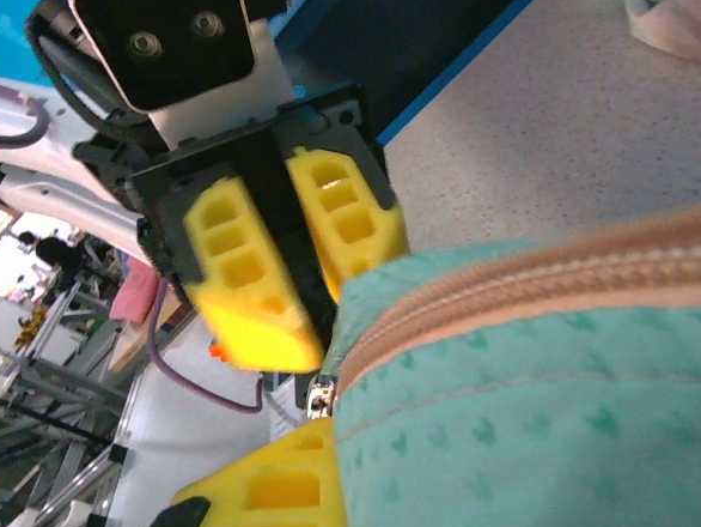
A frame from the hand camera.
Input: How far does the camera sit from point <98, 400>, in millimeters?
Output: 3603 millimeters
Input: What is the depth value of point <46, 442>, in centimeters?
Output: 338.1 centimeters
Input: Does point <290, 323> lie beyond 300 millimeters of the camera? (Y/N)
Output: N
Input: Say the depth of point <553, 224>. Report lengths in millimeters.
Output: 358 millimeters
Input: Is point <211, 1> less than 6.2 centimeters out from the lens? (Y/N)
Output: N
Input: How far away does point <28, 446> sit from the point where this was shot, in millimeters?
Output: 3310 millimeters
